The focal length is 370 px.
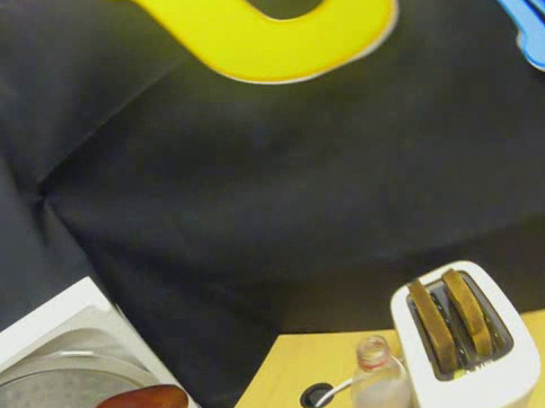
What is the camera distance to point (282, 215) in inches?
20.09

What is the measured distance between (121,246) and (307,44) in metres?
0.52

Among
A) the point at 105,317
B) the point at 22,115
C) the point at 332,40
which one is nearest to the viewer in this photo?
the point at 105,317

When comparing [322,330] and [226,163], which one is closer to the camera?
[226,163]

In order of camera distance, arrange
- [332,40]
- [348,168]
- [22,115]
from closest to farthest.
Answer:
[332,40] < [348,168] < [22,115]

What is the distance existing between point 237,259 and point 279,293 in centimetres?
9.5

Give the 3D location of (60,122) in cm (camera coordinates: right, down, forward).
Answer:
(-35.8, -18.2, 55.5)

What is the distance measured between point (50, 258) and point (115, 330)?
515 mm

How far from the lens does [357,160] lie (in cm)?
46.2

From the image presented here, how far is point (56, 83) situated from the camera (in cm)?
50.3

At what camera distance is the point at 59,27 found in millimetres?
424

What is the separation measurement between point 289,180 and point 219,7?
0.27m

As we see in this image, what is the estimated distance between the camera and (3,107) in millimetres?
566

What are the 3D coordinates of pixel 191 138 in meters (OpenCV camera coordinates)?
(-0.106, -0.104, 0.487)

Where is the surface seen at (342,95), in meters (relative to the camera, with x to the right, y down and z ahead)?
(0.099, -0.151, 0.433)

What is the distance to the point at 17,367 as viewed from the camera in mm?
197

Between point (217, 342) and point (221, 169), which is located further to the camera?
point (217, 342)

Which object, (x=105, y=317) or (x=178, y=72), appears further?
(x=178, y=72)

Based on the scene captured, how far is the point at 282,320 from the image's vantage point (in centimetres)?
61.9

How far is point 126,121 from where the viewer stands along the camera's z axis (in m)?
0.51

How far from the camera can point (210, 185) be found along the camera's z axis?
522 millimetres

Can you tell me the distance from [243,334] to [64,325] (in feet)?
1.62

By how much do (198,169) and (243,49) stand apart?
0.21 m
